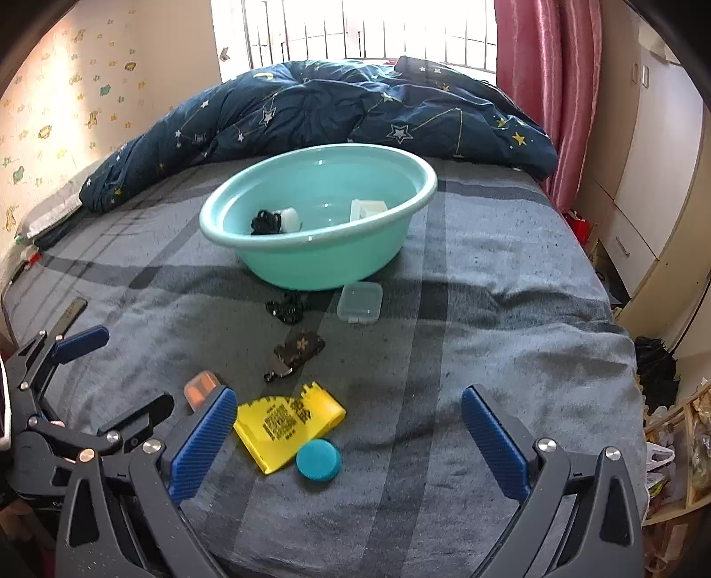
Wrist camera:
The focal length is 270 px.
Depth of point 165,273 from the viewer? approx. 0.341 m
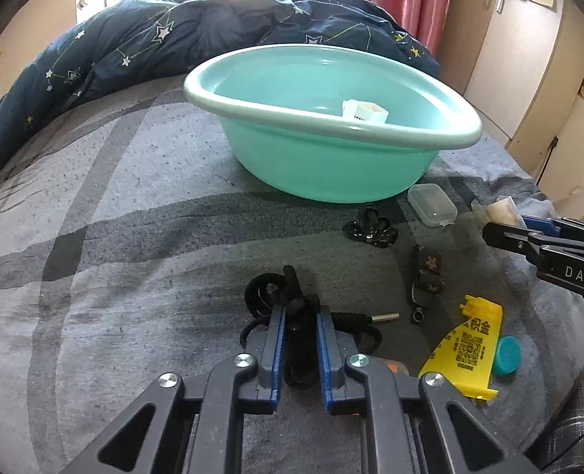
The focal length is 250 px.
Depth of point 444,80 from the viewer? approx. 0.923 m
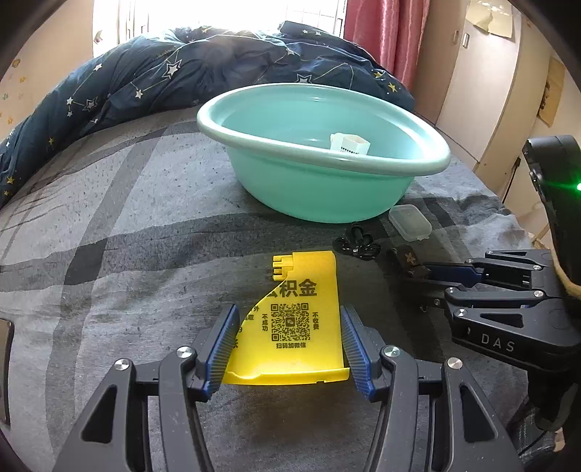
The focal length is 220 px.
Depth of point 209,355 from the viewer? approx. 0.076 m
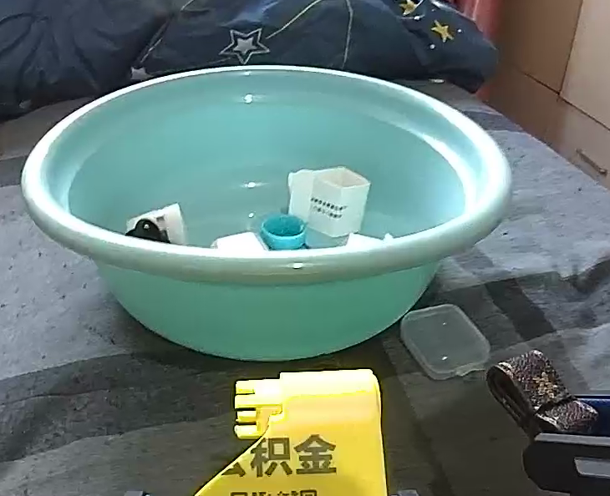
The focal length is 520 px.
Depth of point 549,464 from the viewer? approx. 0.140 m
